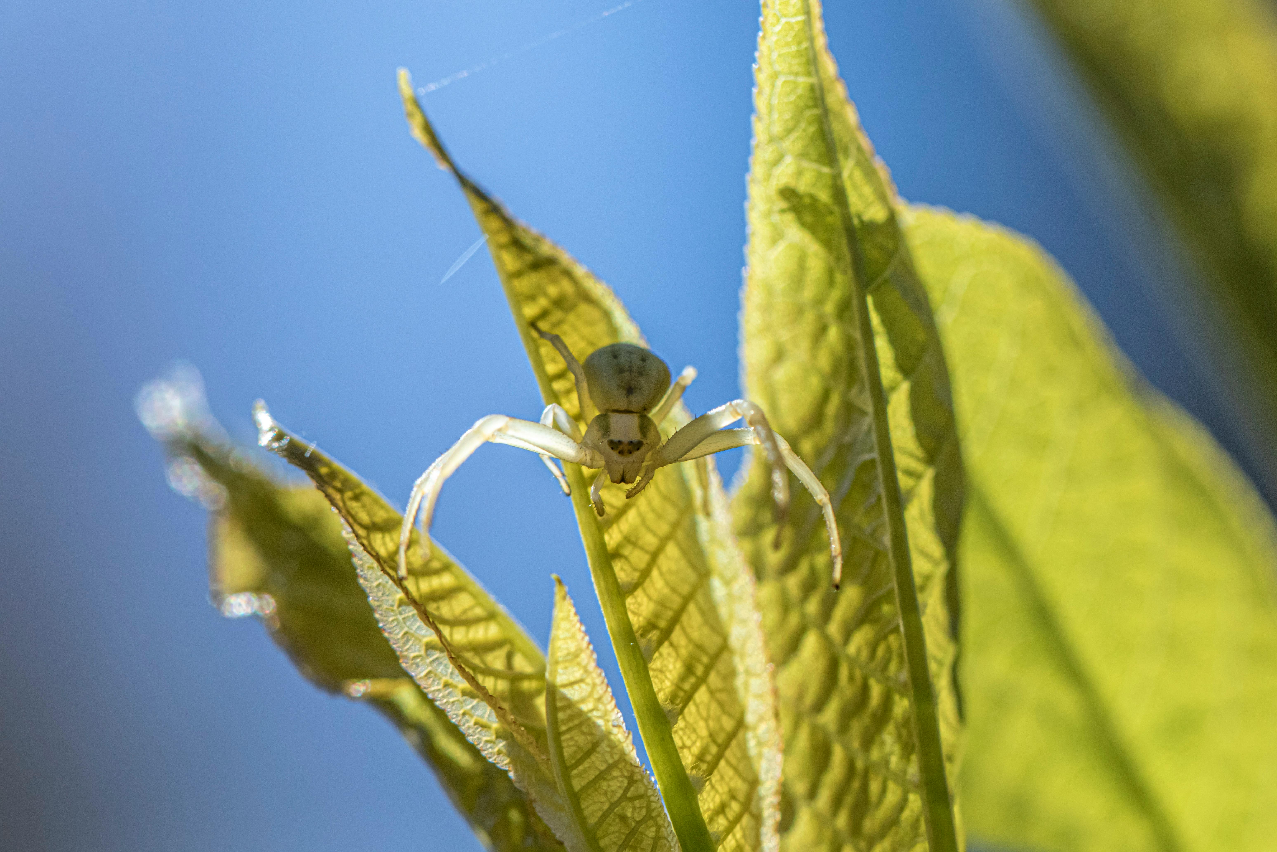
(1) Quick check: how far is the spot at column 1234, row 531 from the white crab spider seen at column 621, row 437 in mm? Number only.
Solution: 23
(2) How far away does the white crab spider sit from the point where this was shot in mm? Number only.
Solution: 46
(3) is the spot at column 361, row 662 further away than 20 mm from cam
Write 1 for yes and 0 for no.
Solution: 1
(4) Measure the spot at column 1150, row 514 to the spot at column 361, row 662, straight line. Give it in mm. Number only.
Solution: 30
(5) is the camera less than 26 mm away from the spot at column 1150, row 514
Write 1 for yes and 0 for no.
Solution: 0
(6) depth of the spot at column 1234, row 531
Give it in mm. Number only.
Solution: 41
